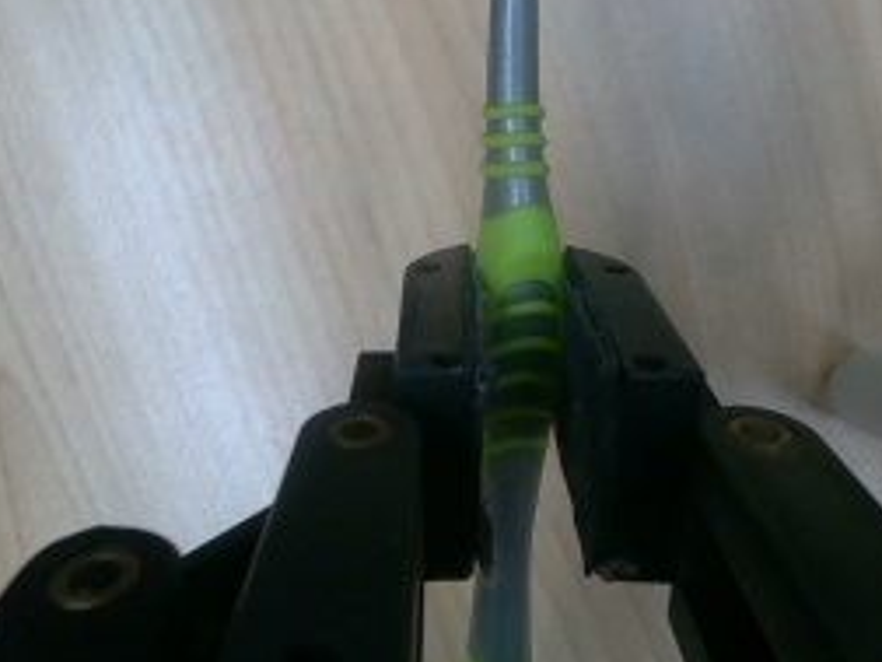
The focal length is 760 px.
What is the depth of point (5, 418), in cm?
16.9
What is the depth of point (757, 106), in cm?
16.9
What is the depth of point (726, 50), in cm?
16.9
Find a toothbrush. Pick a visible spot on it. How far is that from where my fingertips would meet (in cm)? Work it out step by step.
Where the fingertips would meet: at (500, 324), depth ≈ 11.2 cm
Toothbrush: at (519, 267), depth ≈ 9.7 cm
Forward = object depth − fingertip depth = 9.7 − 11.2 = -1.5 cm
Right of the fingertips ≈ 0.1 cm
Down from the fingertips ≈ -0.8 cm
Distance = √(forward² + right² + down²) = √((-1.5)² + 0.1² + (-0.8)²) = 1.7 cm
